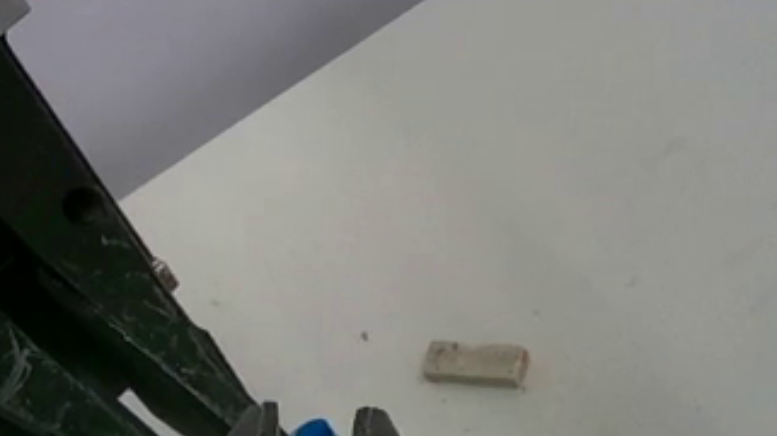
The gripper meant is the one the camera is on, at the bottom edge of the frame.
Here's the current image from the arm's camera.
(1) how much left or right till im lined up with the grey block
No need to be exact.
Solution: For the grey block: 65 millimetres right.
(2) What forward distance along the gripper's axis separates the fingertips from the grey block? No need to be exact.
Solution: Close to 220 millimetres.
